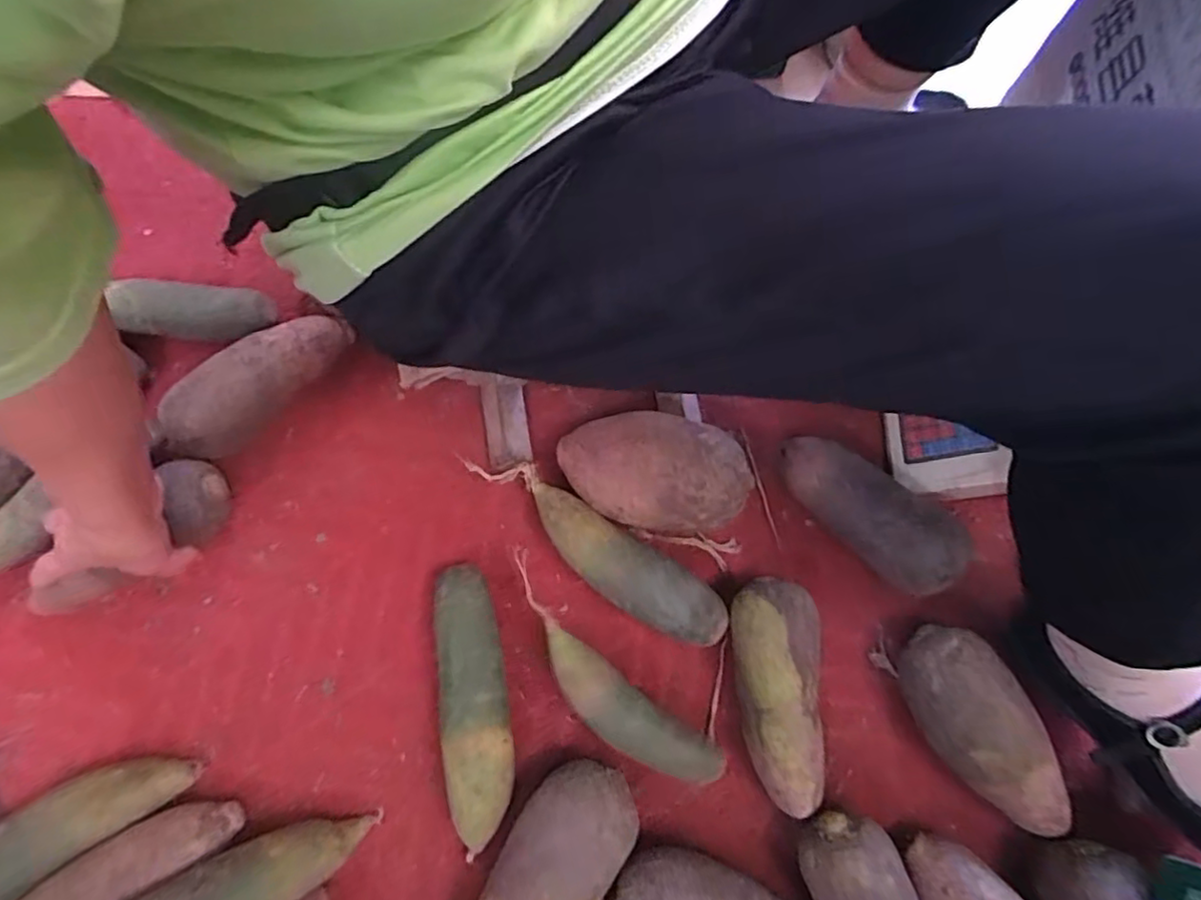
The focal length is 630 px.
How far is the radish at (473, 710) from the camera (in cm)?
50.2
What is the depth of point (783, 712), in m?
0.46
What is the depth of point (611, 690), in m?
0.48
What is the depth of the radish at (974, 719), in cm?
48.5
